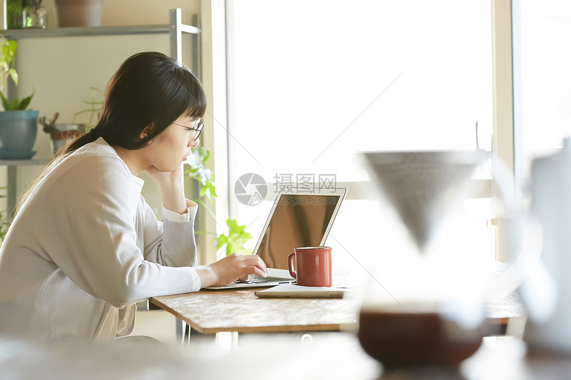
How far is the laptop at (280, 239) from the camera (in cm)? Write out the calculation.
Endpoints: (207, 289), (346, 188)
Real size: about 43.2 cm
Size in pixels = sqrt((346 - 207)^2 + (289 - 188)^2) = 172 px
Focal length: about 1530 px
Depth = focal length * real size / size in pixels = 1530 * 43.2 / 172 = 384.3 cm
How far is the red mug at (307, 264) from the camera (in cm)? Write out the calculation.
Endpoints: (288, 266), (331, 266)
Real size: about 10.2 cm
Size in pixels = 331 - 288 = 43 px
Depth = focal length * real size / size in pixels = 1530 * 10.2 / 43 = 362.9 cm
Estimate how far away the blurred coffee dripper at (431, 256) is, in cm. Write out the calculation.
Endpoints: (420, 150), (418, 367)
Real size: about 27.9 cm
Size in pixels = sqrt((420 - 418)^2 + (367 - 150)^2) = 217 px
Depth = focal length * real size / size in pixels = 1530 * 27.9 / 217 = 196.7 cm
